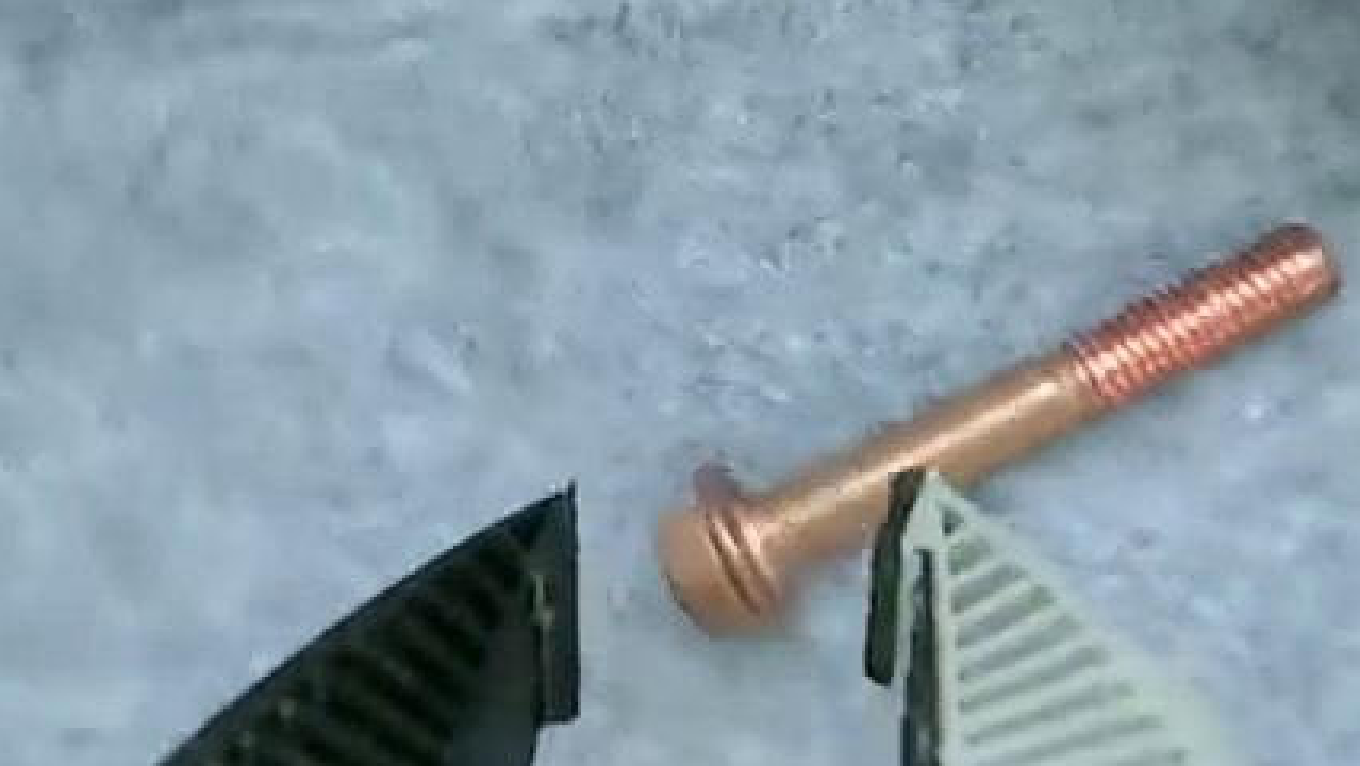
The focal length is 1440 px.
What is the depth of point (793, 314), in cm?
15.0
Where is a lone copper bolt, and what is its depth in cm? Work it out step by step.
Location: (997, 416)
Edge pixels: (672, 585), (1293, 224)
Size in the image = √((1293 - 672)² + (585 - 224)²) = 718 px
Real size ≈ 7.2 cm
Distance = focal length × real size / size in the image = 1440 × 7.2 / 718 = 14.4 cm
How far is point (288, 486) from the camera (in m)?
0.16
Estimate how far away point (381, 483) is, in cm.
16.0
